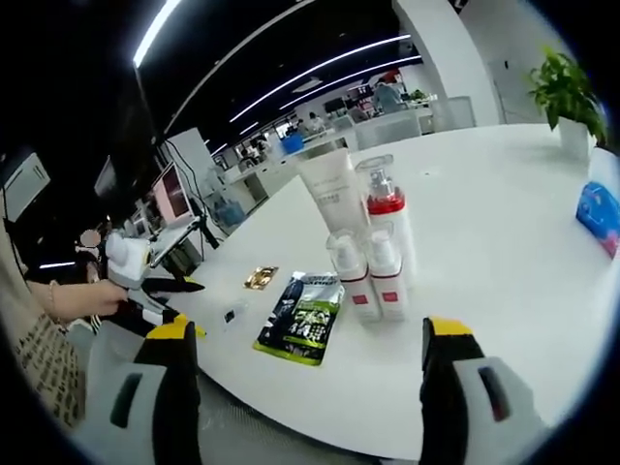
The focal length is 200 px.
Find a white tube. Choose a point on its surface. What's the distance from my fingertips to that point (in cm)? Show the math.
Where the fingertips would meet: at (325, 315), depth ~ 12.8 cm
White tube: at (327, 174), depth ~ 20.0 cm
Forward = object depth - fingertip depth = 20.0 - 12.8 = 7.2 cm
Right of the fingertips ~ 0.9 cm
Down from the fingertips ~ -11.3 cm
Distance = sqrt(forward**2 + right**2 + down**2) = sqrt(7.2**2 + 0.9**2 + (-11.3)**2) = 13.4 cm
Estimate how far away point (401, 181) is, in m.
0.512
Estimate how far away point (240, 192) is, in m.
3.640
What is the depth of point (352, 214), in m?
0.211
